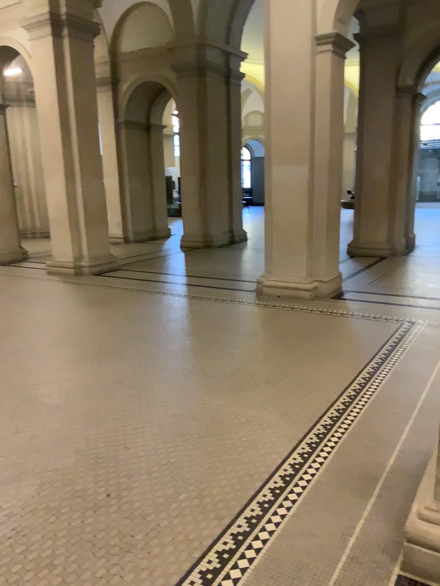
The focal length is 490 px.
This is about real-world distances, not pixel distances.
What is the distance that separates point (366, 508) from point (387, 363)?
6.23 ft

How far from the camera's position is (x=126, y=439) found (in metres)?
2.94

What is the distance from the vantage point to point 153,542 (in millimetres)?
2084

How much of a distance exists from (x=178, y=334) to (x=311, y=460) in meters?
2.49

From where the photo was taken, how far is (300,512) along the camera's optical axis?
2258mm

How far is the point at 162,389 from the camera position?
12.0ft

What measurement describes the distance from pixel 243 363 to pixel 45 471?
1914 millimetres

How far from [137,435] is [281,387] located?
1184 millimetres

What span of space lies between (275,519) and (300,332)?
2813mm

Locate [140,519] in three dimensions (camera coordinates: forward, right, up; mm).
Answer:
(2227, -363, -1069)

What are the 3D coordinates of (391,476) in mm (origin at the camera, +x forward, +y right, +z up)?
(2510, 893, -980)

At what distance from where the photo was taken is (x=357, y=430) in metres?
2.99

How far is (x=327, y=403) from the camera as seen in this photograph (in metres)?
3.36

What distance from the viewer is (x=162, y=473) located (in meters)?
2.58

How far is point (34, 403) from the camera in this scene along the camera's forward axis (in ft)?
11.4

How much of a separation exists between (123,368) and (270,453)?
68.3 inches

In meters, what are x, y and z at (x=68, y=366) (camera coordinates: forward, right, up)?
(4.16, -1.29, -0.68)

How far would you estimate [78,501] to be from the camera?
7.77 ft
